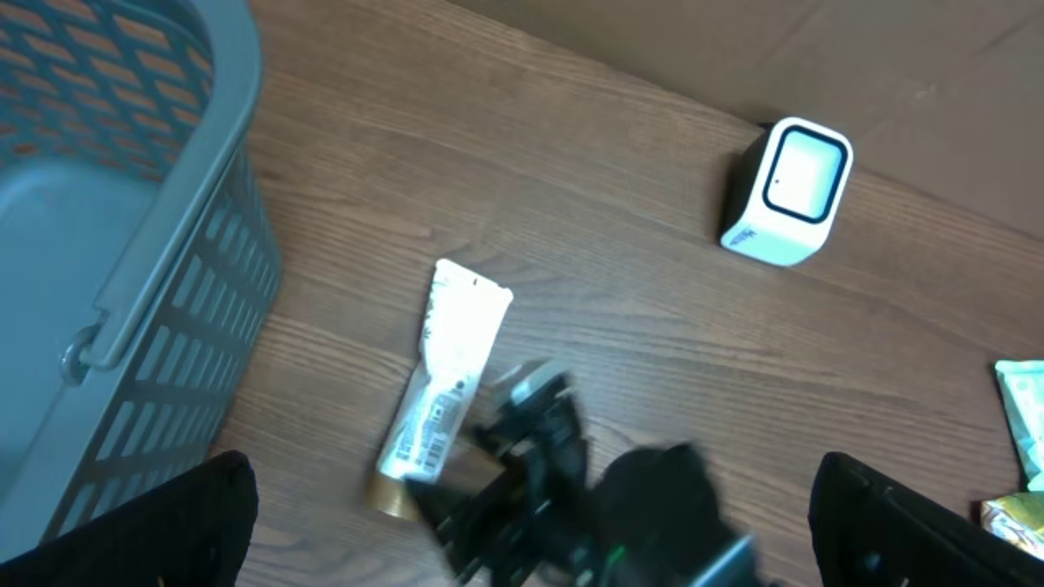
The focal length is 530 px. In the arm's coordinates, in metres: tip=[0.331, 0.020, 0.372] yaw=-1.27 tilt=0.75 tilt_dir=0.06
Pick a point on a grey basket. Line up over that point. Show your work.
Grey basket: at (139, 251)
Going straight down, the gripper lands at: (429, 448)
Error right in the picture: about -0.121 m
Error up in the picture: about 0.073 m
Picture right, in the arm's axes = (cos(yaw), sin(yaw)) = (cos(-1.27), sin(-1.27)) = (0.296, -0.955)
Picture up, in the arm's axes = (-sin(yaw), cos(yaw)) = (0.955, 0.296)
Move = error right * picture right + error up * picture up = -0.121 * (0.296, -0.955) + 0.073 * (0.955, 0.296) = (0.034, 0.137) m
New position = tip + move = (0.331, 0.020) + (0.034, 0.137) = (0.365, 0.157) m
Distance to move = sqrt(0.034^2 + 0.137^2) = 0.141 m
Lined up already (within 0.02 m)? 0.141 >= 0.02, so no
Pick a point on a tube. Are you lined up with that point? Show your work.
Tube: at (468, 300)
Going straight down, the gripper lands at: (429, 448)
Error right in the picture: about 0.029 m
Error up in the picture: about 0.126 m
Picture right, in the arm's axes = (cos(yaw), sin(yaw)) = (cos(-1.27), sin(-1.27)) = (0.296, -0.955)
Picture up, in the arm's axes = (-sin(yaw), cos(yaw)) = (0.955, 0.296)
Move = error right * picture right + error up * picture up = 0.029 * (0.296, -0.955) + 0.126 * (0.955, 0.296) = (0.129, 0.010) m
New position = tip + move = (0.331, 0.020) + (0.129, 0.010) = (0.460, 0.030) m
Distance to move = sqrt(0.129^2 + 0.010^2) = 0.129 m
Lined up (within 0.02 m)? 0.129 >= 0.02, so no
